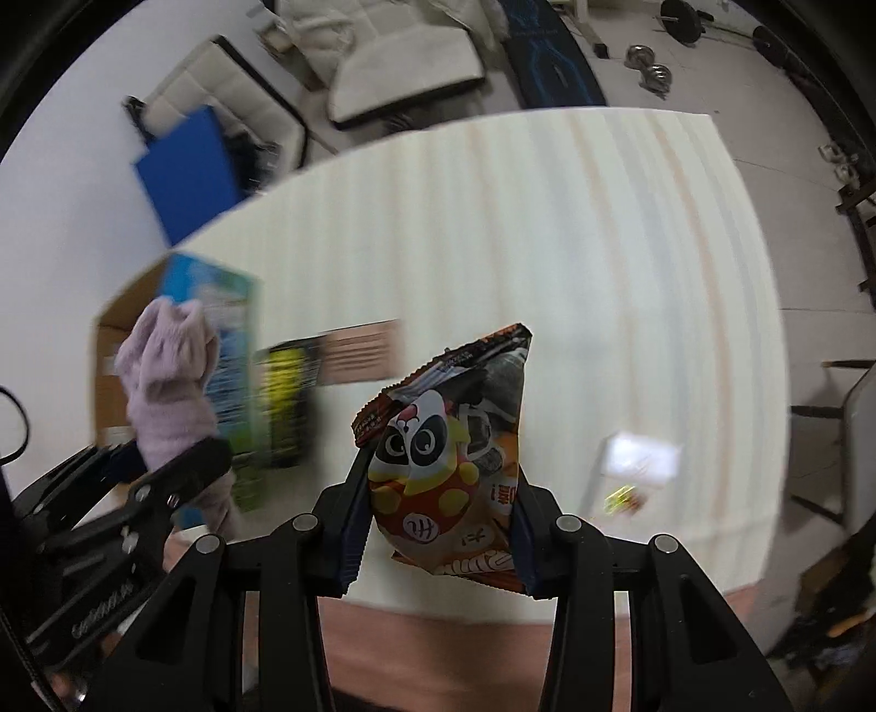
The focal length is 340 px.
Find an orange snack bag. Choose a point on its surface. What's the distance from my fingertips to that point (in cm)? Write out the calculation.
Where the fingertips would meet: at (436, 465), depth ≈ 12.9 cm
Orange snack bag: at (442, 470), depth ≈ 9.2 cm
Ahead = object depth - fingertip depth = 9.2 - 12.9 = -3.7 cm
Right of the fingertips ≈ 0.1 cm
Down from the fingertips ≈ -0.9 cm
Total distance = sqrt(ahead^2 + right^2 + down^2) = sqrt((-3.7)^2 + 0.1^2 + (-0.9)^2) = 3.8 cm
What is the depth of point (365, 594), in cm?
28.1
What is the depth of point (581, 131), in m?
0.225
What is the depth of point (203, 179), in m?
0.618
